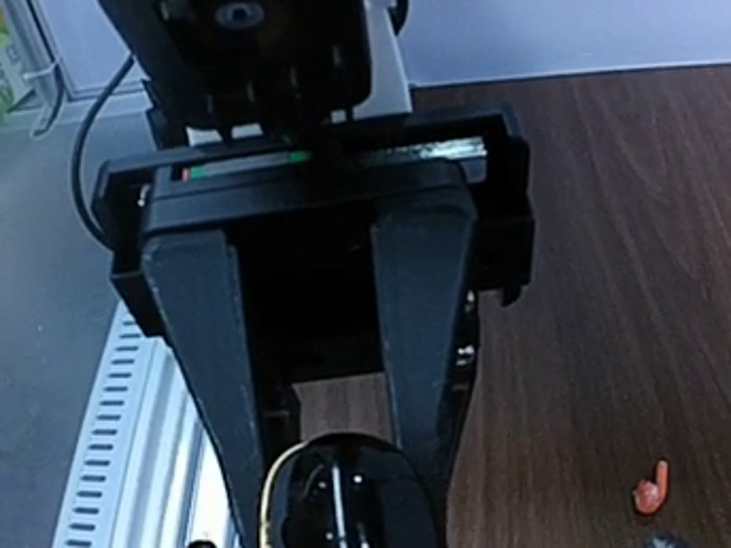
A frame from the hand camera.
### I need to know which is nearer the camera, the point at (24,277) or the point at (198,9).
The point at (198,9).

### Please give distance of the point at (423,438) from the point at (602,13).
Around 24.4 inches.

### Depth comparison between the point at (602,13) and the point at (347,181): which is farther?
The point at (602,13).

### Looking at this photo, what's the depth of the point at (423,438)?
Around 4.9 inches.

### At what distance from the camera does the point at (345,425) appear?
Around 16.1 inches.

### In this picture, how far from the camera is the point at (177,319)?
Around 5.4 inches.

